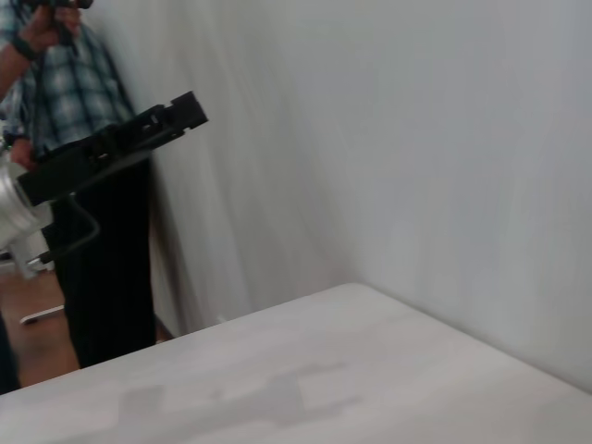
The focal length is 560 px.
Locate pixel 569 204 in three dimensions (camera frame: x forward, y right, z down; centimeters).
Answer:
(50.8, 24.0, -1.7)

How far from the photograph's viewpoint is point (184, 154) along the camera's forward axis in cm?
155.1

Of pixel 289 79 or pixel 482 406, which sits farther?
pixel 289 79

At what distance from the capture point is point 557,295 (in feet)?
1.788

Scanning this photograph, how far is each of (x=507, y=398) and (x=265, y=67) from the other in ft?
2.192

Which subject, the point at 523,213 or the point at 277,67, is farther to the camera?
the point at 277,67

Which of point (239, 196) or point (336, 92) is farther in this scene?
point (239, 196)

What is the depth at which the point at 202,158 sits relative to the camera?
1.417 metres

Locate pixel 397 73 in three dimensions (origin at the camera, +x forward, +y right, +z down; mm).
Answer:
(672, 114, -179)

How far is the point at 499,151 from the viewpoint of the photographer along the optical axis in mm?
562

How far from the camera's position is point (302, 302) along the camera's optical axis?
82.6cm

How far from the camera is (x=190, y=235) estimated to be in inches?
67.52

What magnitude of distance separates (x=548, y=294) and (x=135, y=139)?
1.372 feet

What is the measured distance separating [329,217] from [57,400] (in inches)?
18.34

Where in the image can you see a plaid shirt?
(64, 83)

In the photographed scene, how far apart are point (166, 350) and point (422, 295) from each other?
34.1 centimetres

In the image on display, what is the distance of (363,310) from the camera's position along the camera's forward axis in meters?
0.771

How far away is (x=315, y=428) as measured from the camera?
1.751 ft
